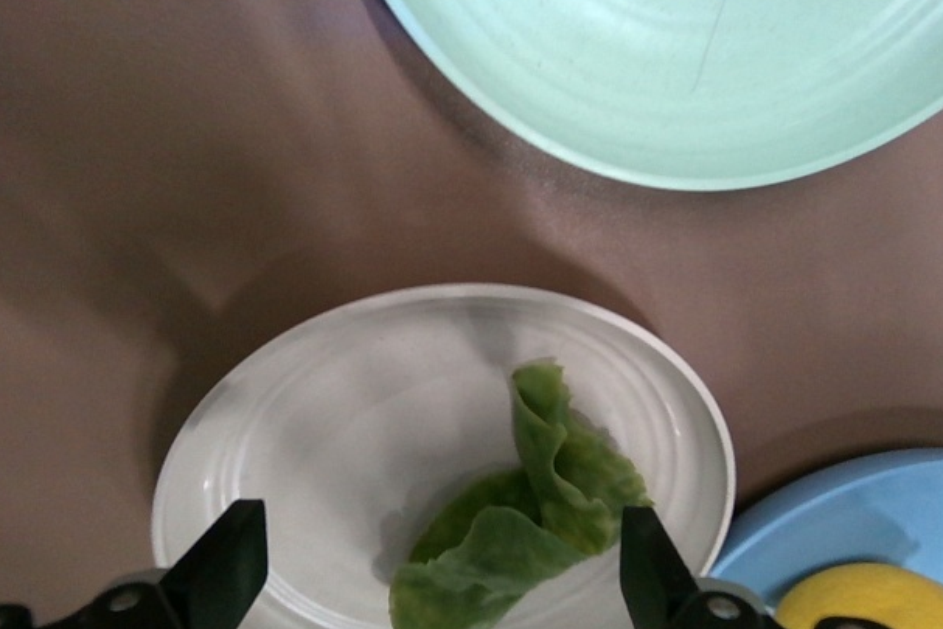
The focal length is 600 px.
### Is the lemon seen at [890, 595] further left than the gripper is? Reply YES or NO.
NO

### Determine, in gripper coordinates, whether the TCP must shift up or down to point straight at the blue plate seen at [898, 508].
down

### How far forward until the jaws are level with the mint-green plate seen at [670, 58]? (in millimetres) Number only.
11

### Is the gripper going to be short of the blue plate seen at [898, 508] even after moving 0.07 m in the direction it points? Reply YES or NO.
YES

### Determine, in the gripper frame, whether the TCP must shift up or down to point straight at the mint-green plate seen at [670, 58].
up

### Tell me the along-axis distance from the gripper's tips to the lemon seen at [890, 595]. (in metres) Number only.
0.079

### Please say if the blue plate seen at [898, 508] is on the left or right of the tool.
right

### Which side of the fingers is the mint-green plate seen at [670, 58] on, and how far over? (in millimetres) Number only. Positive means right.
62

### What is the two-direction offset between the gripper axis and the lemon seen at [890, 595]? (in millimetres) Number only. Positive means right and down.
[180, 66]

